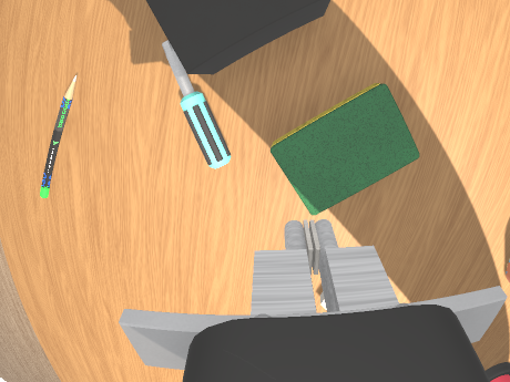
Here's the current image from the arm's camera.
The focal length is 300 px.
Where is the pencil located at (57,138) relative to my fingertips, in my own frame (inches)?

Left 8.9 inches; up 0.5 inches; forward 5.3 inches

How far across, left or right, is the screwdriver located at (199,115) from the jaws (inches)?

Left 2.7 inches

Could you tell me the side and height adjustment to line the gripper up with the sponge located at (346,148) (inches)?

Right 1.5 inches; up 0.2 inches

